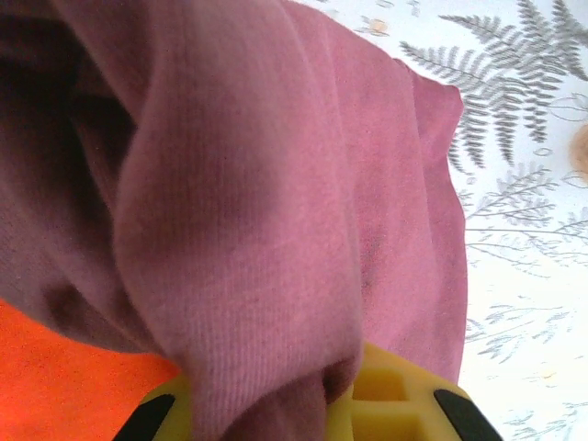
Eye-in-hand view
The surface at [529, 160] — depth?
Approx. 22.0 cm.
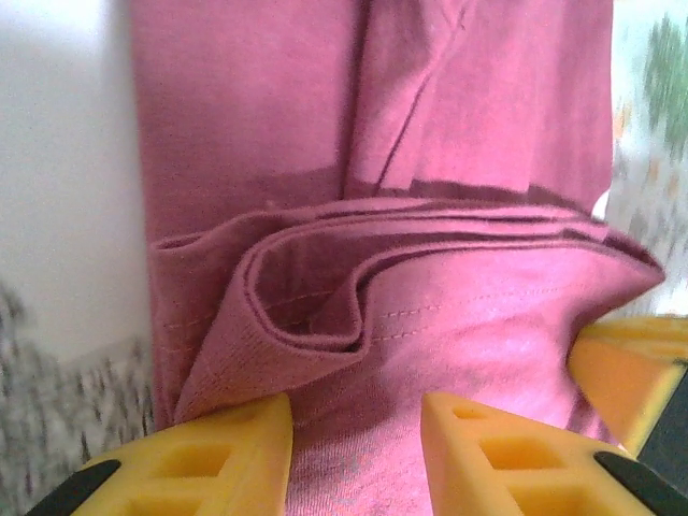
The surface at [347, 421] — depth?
Approx. 9.9 cm.
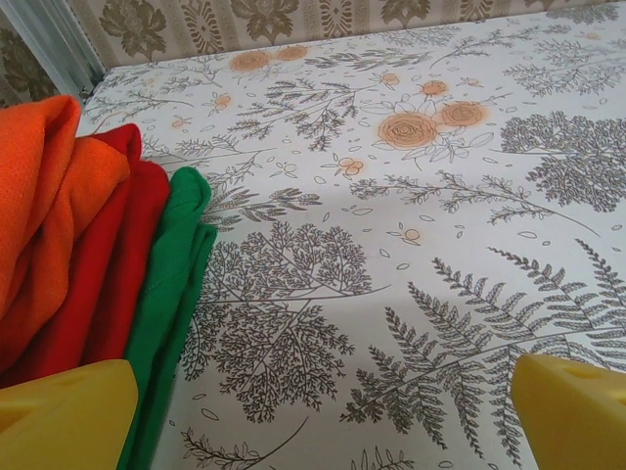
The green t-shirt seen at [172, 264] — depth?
Approx. 18.4 cm.
